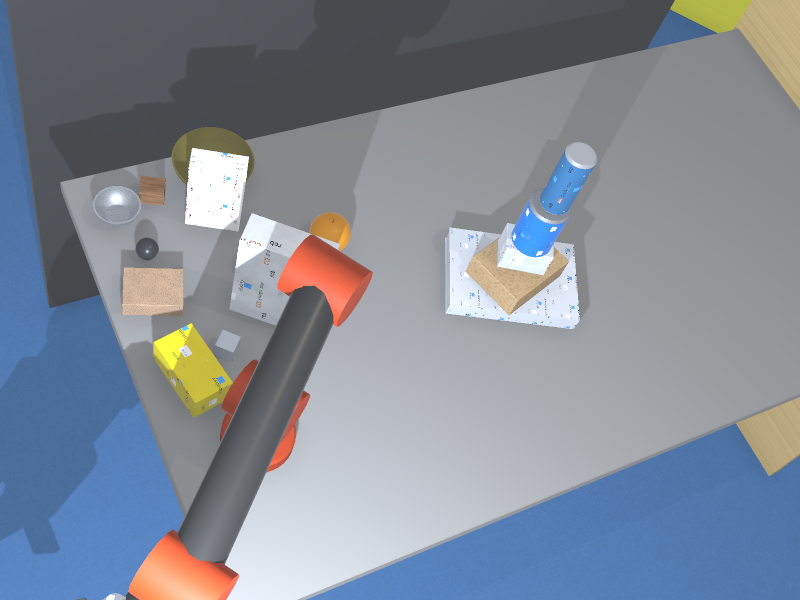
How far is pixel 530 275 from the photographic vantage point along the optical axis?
1906 mm

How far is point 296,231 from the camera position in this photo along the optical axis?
1.69m

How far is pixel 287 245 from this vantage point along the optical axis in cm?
167.3

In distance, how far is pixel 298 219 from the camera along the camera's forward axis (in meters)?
1.97

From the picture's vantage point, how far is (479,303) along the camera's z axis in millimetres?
1917

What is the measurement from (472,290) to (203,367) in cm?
51.1

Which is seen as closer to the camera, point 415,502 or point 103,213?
point 415,502

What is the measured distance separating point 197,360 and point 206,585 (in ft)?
1.70

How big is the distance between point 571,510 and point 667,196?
89.5 cm

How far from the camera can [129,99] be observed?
213.2cm

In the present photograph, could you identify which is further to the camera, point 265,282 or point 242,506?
point 265,282

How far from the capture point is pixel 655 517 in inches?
106.96

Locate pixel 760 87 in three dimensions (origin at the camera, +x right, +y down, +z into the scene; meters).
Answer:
(0.817, -0.481, 2.418)

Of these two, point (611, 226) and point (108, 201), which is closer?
point (108, 201)

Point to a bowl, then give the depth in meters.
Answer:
(117, 206), 1.897 meters

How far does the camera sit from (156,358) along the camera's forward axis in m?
1.75

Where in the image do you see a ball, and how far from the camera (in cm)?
(147, 248), 182.8 cm

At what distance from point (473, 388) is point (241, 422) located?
1.964 feet

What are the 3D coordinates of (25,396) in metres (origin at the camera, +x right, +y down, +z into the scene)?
(-0.888, 0.229, 2.532)
